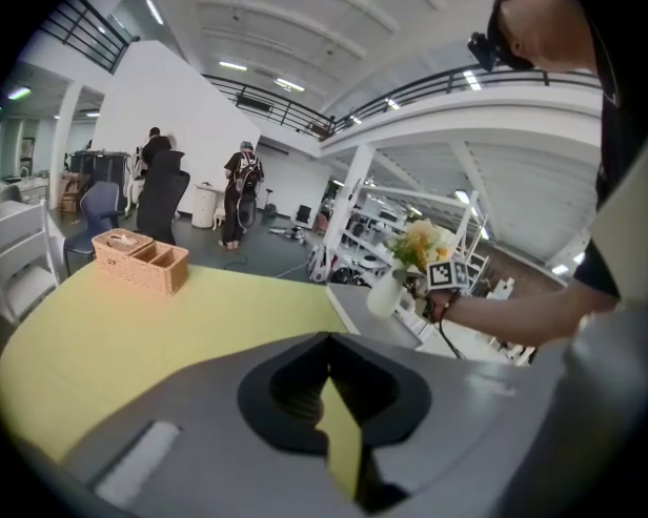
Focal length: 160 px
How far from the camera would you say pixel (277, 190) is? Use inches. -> Around 184.1 in.
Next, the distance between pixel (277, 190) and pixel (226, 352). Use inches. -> ~202.6 in
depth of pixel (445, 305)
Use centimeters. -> Around 29.8 cm.
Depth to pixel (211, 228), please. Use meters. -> Around 2.581 m.
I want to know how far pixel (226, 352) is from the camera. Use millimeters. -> I'd estimate 285 mm.
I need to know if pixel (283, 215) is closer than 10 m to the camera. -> yes
